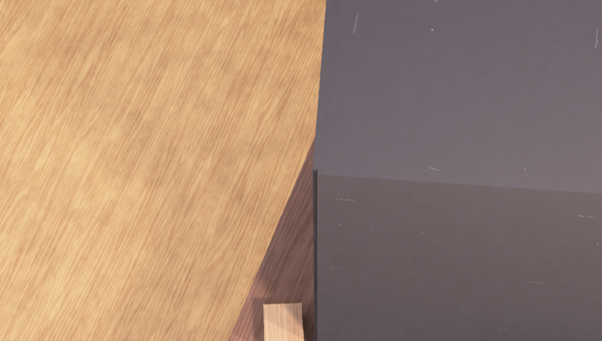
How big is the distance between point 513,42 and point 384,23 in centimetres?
9.6

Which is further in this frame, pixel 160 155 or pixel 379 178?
pixel 160 155

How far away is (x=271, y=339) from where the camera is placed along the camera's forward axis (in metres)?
1.228

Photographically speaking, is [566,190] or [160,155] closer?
[566,190]

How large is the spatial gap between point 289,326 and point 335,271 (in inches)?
13.14

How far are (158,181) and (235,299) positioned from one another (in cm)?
30.2

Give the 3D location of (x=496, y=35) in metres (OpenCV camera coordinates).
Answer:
(0.145, -0.100, 0.740)

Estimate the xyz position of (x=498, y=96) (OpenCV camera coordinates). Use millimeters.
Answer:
(143, -54, 722)

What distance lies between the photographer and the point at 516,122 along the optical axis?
0.713 m

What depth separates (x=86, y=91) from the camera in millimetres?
2159

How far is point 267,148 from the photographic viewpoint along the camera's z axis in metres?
2.102

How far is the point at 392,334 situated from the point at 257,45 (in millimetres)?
1178

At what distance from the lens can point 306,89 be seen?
7.064 ft

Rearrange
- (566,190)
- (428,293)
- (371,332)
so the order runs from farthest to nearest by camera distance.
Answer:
(371,332), (428,293), (566,190)

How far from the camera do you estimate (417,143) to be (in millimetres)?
709

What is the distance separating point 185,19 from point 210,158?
341 millimetres

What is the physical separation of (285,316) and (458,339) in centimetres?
22.6

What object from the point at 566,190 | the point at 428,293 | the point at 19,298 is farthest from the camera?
the point at 19,298

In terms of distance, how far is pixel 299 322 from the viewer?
1236 millimetres

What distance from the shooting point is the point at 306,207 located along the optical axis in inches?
52.92

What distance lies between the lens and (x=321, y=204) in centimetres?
75.6

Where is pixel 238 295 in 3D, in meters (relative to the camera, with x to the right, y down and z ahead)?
(-0.123, 0.249, 1.983)
